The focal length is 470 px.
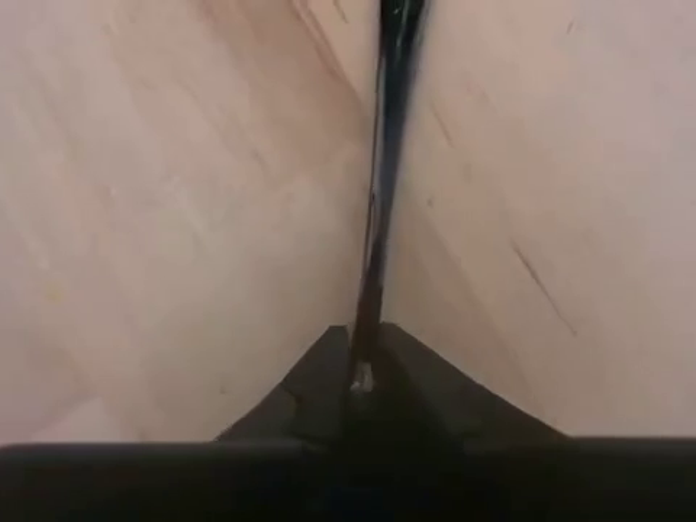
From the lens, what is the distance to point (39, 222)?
0.374 feet

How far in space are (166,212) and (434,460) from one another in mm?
84

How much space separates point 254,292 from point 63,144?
6.1 cm

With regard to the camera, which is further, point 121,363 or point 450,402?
point 121,363

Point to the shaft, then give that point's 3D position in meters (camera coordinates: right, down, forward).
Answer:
(371, 248), at (0.005, -0.003, 0.113)

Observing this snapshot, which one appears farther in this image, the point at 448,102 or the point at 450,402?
the point at 448,102

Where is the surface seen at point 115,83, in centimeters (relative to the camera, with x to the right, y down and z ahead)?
(-5.8, -4.4, 11.4)

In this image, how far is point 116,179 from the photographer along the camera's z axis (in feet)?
0.375

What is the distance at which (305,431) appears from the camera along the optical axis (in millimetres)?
59

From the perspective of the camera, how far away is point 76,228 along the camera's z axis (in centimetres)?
11.4

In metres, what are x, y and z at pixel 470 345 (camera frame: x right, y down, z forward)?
(0.029, 0.021, 0.116)

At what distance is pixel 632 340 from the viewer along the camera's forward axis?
11.7cm

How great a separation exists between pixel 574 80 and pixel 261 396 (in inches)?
4.24

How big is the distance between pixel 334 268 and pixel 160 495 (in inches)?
3.28

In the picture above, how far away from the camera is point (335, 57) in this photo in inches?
4.51

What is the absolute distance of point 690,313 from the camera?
0.117 metres

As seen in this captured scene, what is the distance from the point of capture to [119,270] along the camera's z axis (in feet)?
0.376
